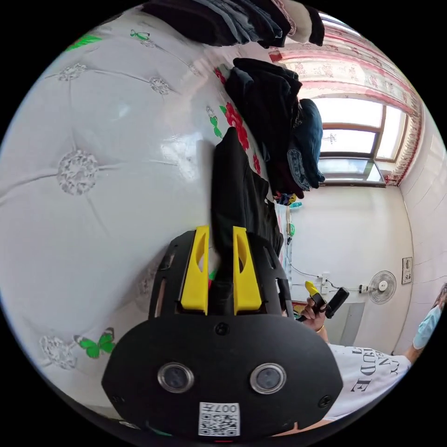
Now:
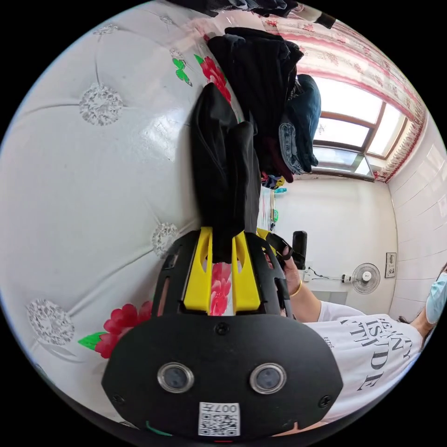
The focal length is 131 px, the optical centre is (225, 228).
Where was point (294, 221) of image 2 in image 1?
[311, 234]
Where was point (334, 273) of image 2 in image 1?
[351, 284]
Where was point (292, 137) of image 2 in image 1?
[299, 159]
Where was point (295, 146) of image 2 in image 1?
[303, 167]
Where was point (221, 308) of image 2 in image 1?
hidden
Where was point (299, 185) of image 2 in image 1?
[314, 197]
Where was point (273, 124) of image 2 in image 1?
[282, 151]
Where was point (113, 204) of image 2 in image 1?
[196, 221]
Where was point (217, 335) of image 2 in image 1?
on the gripper
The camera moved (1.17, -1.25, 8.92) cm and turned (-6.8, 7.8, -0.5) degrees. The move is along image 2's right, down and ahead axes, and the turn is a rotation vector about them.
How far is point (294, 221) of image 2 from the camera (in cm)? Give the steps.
Match in image 1: (311, 234)
Lens distortion: too large to triangulate
Depth ≈ 181.2 cm
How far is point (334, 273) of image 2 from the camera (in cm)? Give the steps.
Match in image 1: (351, 284)
Lens distortion: too large to triangulate
Depth ≈ 141.5 cm
